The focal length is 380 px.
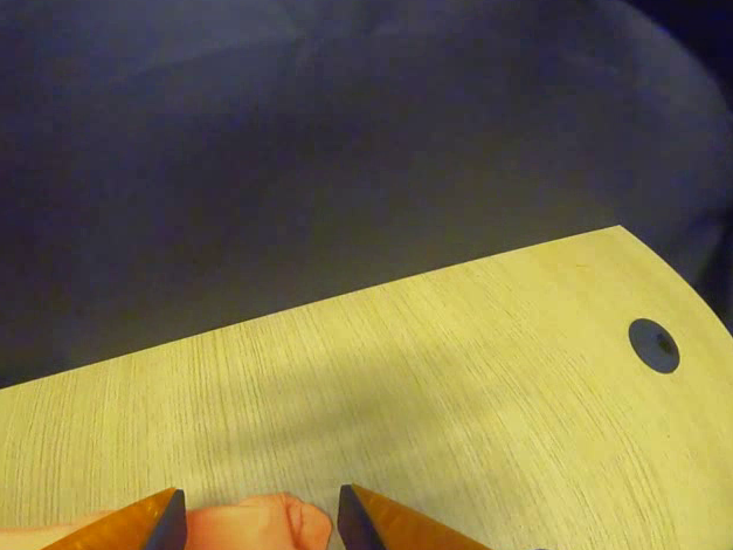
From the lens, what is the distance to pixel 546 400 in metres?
0.233

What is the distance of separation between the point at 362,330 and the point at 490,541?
0.647 ft

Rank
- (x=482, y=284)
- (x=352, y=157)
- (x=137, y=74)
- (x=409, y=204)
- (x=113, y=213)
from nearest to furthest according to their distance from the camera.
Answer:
(x=137, y=74) → (x=113, y=213) → (x=352, y=157) → (x=409, y=204) → (x=482, y=284)

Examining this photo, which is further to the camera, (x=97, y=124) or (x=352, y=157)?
(x=352, y=157)

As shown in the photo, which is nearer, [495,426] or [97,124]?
[97,124]

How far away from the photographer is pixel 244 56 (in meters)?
0.169

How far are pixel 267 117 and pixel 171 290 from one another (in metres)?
0.154

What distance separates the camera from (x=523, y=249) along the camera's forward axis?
38.9 centimetres

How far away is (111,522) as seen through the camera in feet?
0.254

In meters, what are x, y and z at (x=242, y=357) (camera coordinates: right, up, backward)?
(-0.094, -0.071, -0.269)

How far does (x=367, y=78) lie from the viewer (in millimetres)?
204

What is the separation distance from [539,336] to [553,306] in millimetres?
49

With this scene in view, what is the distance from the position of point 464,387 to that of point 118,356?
28.3cm

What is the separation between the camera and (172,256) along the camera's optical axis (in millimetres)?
227

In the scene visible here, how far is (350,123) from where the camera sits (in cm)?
22.1

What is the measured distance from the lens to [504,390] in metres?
0.242

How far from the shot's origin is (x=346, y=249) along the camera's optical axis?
0.289m

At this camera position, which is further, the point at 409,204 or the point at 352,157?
the point at 409,204

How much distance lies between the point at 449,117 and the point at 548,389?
222mm

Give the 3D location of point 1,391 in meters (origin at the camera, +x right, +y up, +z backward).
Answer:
(-0.345, -0.114, -0.214)

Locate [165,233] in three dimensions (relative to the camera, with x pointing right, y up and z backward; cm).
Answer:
(-12.6, 3.5, -21.4)

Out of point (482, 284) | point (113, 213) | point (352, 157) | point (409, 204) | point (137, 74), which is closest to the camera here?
point (137, 74)

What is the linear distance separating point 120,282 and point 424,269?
0.836 feet
